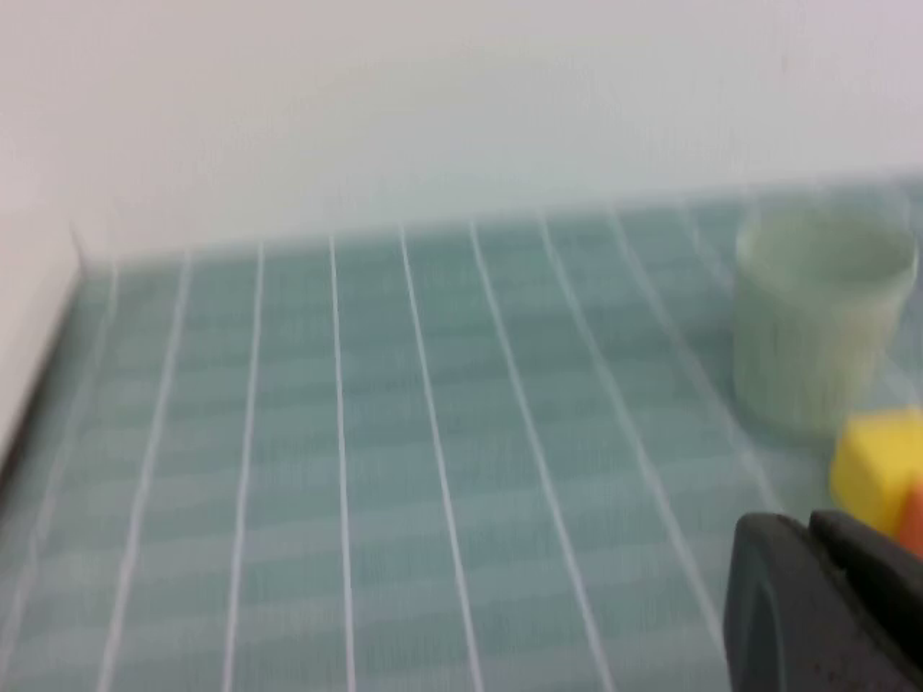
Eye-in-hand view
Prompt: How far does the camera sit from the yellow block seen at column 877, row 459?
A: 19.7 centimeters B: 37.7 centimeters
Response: B

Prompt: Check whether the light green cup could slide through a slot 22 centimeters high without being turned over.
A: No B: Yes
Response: B

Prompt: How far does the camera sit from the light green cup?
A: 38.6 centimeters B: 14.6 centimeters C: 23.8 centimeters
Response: A

